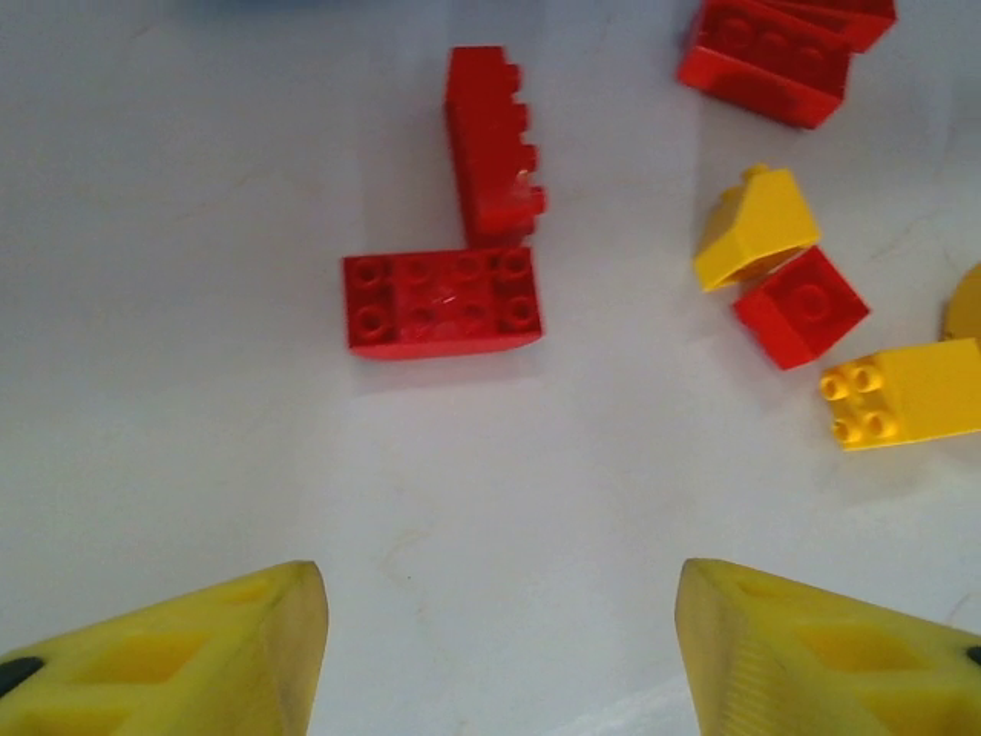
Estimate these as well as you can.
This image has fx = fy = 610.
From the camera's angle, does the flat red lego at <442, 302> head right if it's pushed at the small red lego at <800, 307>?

yes

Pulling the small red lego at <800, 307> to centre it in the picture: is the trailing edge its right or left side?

right

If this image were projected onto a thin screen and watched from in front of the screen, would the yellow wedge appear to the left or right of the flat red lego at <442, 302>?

right

